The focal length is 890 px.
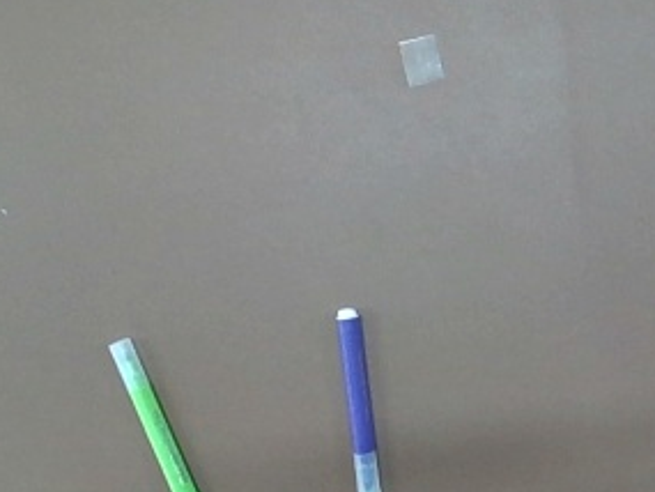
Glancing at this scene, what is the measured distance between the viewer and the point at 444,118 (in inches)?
23.05

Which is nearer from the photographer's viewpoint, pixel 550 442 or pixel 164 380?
pixel 550 442

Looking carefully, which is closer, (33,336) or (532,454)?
(532,454)

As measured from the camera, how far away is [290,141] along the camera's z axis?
60.3cm

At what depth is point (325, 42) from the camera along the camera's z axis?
23.51 inches

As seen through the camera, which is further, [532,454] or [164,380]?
[164,380]

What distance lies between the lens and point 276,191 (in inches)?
23.83

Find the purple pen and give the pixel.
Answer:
(355, 405)

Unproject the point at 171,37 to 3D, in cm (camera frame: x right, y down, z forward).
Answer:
(-10.2, -13.7, 61.4)

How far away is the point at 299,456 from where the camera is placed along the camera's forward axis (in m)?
0.607

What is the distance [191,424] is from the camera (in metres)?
0.619

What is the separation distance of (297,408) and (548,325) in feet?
0.584

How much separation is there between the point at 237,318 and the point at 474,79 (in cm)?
22.4

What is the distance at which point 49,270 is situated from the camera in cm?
63.2

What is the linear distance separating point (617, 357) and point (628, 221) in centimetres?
8.9

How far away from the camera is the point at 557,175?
57.5 centimetres

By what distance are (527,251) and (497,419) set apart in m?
0.114

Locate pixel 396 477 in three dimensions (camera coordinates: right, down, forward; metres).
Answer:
(0.047, 0.157, 0.596)
